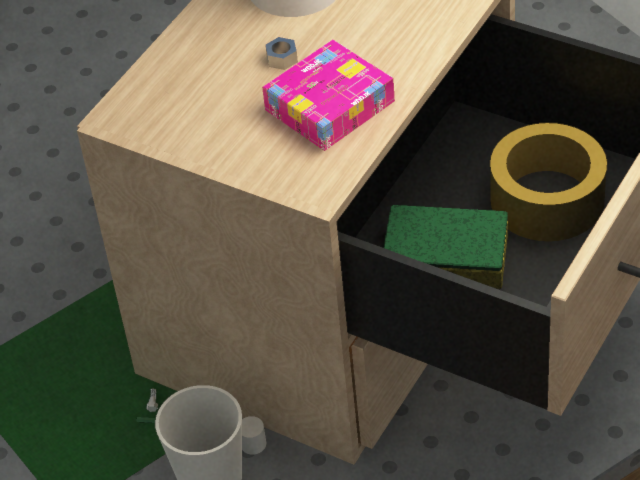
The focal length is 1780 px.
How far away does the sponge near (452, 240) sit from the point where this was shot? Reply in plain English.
Depth: 1.58 metres.

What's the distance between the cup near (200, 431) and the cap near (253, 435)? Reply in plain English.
approx 0.05 metres

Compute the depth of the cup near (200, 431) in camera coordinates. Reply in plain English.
The depth is 1.65 metres.

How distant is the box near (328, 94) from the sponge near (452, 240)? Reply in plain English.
Roughly 0.19 metres.

